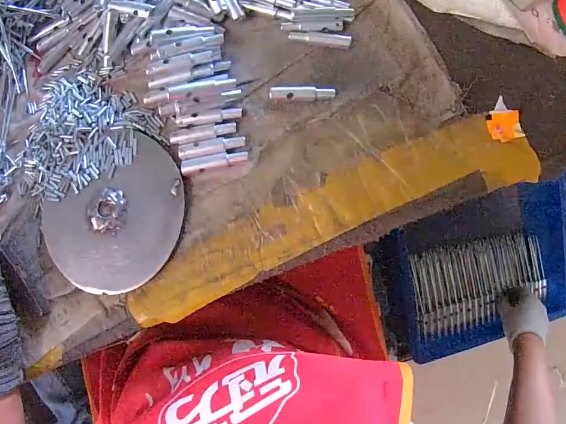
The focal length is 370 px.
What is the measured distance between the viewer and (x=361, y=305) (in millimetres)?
397

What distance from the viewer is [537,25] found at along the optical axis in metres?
0.296

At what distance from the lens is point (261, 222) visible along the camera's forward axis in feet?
0.901

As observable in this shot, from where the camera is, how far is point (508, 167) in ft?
0.943

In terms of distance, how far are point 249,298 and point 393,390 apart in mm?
210

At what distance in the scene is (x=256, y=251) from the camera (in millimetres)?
273

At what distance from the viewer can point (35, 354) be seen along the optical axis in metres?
0.253

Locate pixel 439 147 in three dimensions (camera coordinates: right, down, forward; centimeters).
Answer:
(12.5, -5.7, 28.3)

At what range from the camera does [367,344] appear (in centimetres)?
37.2

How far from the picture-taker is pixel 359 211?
276mm

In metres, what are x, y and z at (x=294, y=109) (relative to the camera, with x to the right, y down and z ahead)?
(0.007, -0.080, 0.280)

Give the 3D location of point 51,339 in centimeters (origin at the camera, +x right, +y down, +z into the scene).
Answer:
(-20.0, 9.3, 25.4)

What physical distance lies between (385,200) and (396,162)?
0.033m

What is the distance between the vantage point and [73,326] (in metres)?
0.257
